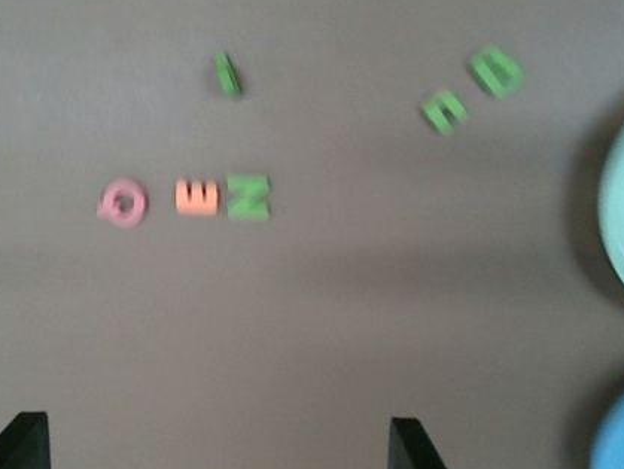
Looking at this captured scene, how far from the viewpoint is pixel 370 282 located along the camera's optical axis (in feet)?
1.53

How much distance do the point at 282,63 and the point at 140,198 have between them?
15.1 centimetres

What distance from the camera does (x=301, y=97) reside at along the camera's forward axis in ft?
1.43

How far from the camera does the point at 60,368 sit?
18.85 inches

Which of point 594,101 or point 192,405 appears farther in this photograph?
point 192,405

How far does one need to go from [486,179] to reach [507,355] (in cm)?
14.4

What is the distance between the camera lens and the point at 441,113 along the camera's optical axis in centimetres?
43.6

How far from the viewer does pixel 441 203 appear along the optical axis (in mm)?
454

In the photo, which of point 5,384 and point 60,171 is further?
point 5,384

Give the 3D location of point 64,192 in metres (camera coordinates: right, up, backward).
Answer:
(-0.199, 0.034, -0.447)

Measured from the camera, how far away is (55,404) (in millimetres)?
486

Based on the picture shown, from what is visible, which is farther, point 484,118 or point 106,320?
point 106,320

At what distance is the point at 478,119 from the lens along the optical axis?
44.2 centimetres

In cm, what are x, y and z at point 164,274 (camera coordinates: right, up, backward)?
(-12.0, -3.3, -46.2)

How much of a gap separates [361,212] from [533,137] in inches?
5.45

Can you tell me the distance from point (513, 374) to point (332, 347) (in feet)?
0.48

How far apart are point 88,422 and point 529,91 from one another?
0.45 m

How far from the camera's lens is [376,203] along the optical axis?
453mm

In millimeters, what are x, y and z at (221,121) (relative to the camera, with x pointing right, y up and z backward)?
(-70, 87, -438)

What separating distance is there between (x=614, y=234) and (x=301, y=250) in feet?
0.75

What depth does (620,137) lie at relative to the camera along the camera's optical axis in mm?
446
